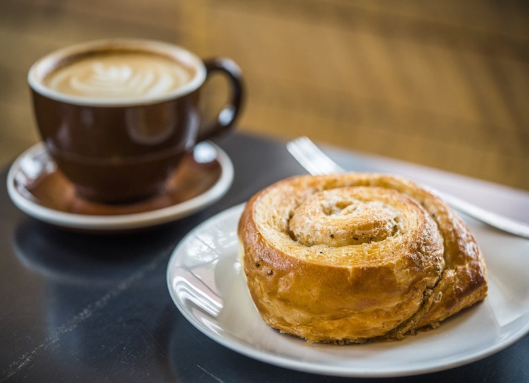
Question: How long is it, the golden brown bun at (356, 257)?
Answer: 11.5 cm

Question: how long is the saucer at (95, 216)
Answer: 13.4 cm

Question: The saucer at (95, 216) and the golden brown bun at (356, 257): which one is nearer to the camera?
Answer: The golden brown bun

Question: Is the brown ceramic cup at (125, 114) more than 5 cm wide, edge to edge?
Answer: Yes

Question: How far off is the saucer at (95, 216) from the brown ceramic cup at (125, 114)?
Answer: 6.1 cm

